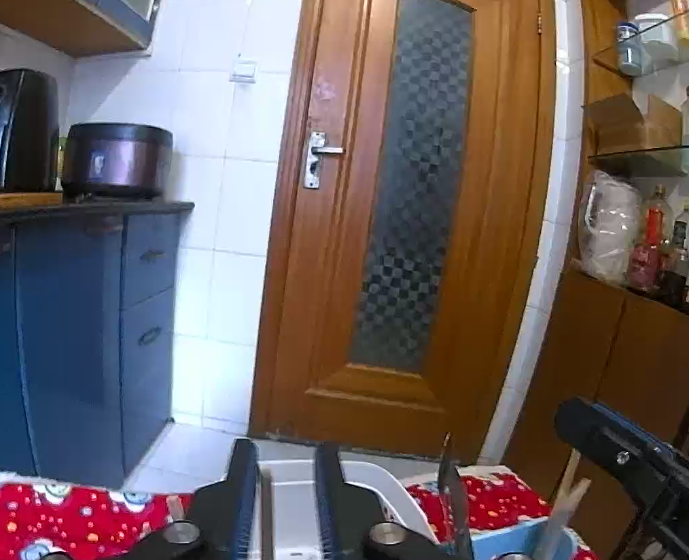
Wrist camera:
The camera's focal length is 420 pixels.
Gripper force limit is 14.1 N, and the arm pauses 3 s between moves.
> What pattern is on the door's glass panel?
Checkered squares
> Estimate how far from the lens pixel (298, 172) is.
Close to 1.26 m.
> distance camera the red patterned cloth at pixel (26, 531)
Its depth is about 0.21 m.
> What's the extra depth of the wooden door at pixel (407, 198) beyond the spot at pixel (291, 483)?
Something like 1.02 m.
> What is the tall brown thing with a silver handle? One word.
Door
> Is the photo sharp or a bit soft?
The photo is a bit soft, with little fine detail.
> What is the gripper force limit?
The gripper force limit is 14.1 N.
